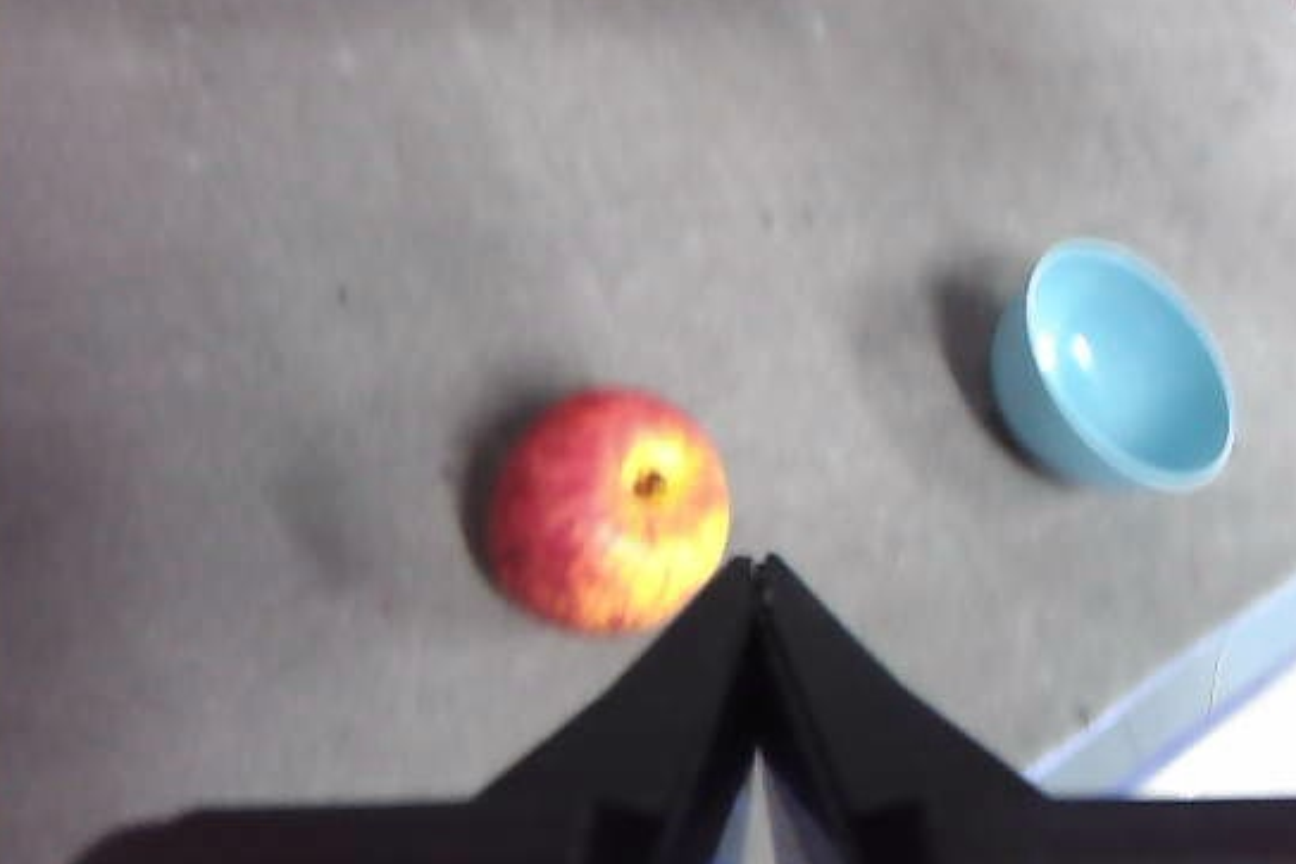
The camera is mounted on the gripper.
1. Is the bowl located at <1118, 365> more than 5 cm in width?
yes
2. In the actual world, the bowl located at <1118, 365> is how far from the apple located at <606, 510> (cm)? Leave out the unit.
30
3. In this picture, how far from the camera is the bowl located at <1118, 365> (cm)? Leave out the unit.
53
